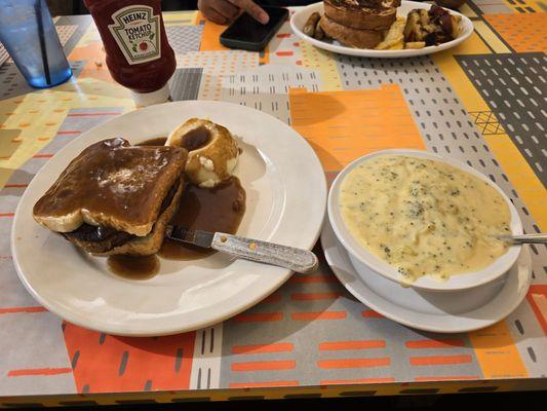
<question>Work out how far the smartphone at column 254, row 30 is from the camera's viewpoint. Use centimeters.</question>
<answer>75.4</answer>
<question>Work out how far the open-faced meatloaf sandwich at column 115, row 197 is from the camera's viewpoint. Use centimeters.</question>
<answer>42.7</answer>
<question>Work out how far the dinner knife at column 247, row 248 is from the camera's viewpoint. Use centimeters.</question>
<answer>40.4</answer>
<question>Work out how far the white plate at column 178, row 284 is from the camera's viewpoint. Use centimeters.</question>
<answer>40.5</answer>
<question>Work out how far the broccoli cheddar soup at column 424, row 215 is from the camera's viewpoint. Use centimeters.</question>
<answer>38.6</answer>
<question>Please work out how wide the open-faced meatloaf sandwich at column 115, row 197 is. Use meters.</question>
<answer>0.125</answer>
